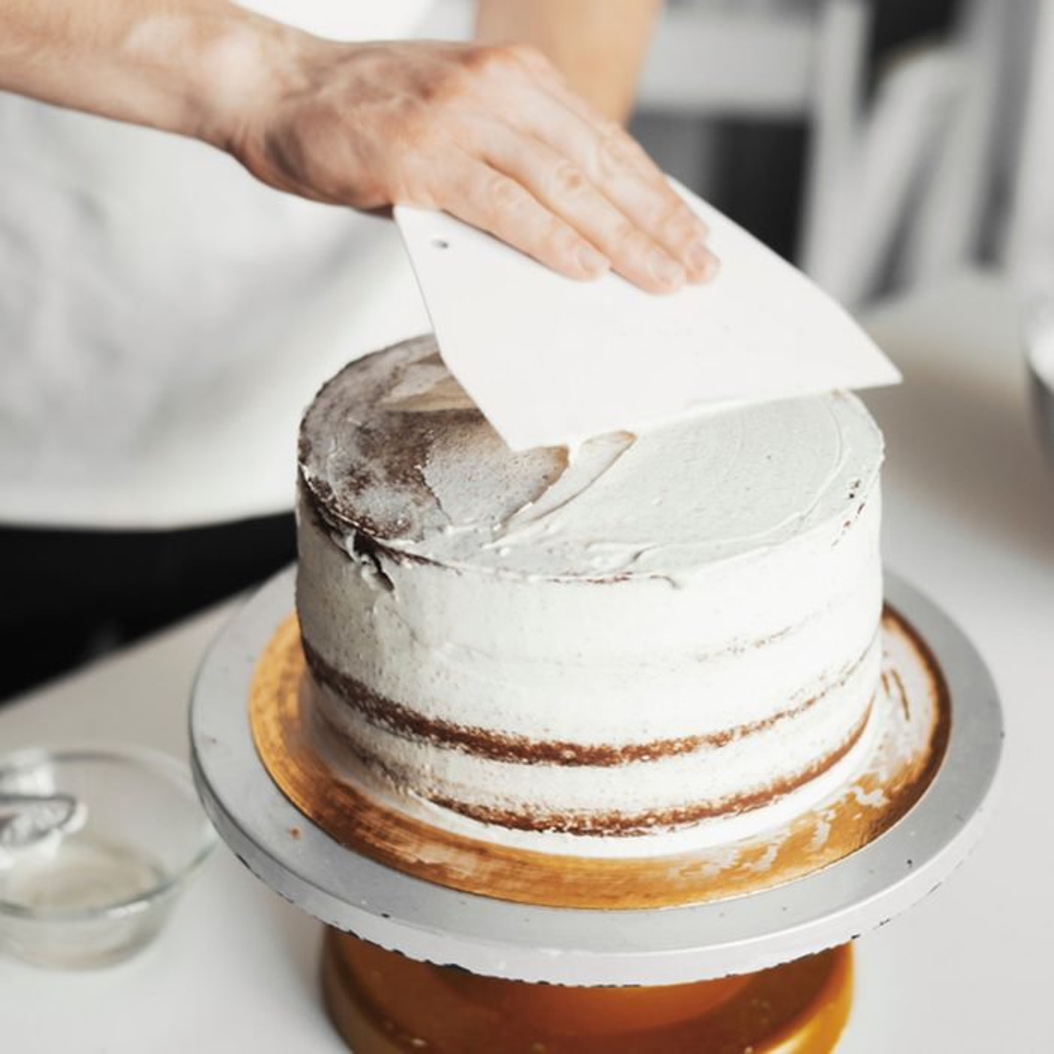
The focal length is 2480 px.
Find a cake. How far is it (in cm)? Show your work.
Location: (586, 613)
Edges: (297, 572), (880, 649)
Apparent size = sqrt((880 - 297)**2 + (649 - 572)**2) = 588 px
Real size ~ 21.0 cm
Depth = focal length * real size / apparent size = 2480 * 21.0 / 588 = 88.6 cm
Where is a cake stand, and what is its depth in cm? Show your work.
Location: (587, 931)
Edges: (220, 834), (961, 852)
Apparent size = sqrt((961 - 220)**2 + (852 - 834)**2) = 741 px
Real size ~ 26.1 cm
Depth = focal length * real size / apparent size = 2480 * 26.1 / 741 = 87.4 cm
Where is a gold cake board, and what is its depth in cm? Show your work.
Location: (610, 877)
Edges: (297, 804), (917, 798)
Apparent size = sqrt((917 - 297)**2 + (804 - 798)**2) = 620 px
Real size ~ 22.8 cm
Depth = focal length * real size / apparent size = 2480 * 22.8 / 620 = 91.2 cm
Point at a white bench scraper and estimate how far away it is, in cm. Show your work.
Location: (625, 336)
Edges: (431, 318), (892, 363)
Apparent size = sqrt((892 - 431)**2 + (363 - 318)**2) = 463 px
Real size ~ 17.0 cm
Depth = focal length * real size / apparent size = 2480 * 17.0 / 463 = 91.1 cm
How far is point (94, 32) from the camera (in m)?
1.003
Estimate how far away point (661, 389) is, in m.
0.890
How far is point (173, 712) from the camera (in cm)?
115.6
